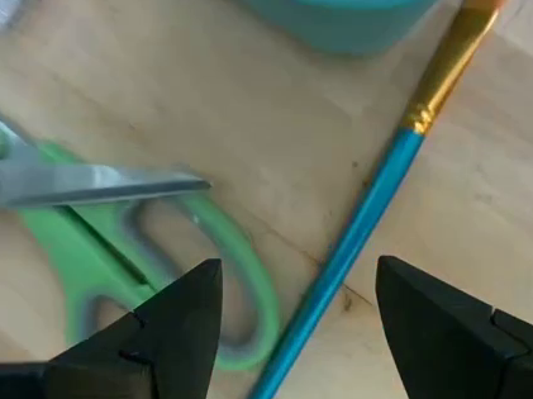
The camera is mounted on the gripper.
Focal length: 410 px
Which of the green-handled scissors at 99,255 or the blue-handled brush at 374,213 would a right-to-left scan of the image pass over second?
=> the green-handled scissors
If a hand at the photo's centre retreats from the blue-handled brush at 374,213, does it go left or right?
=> left
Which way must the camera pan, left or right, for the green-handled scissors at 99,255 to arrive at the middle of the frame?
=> left
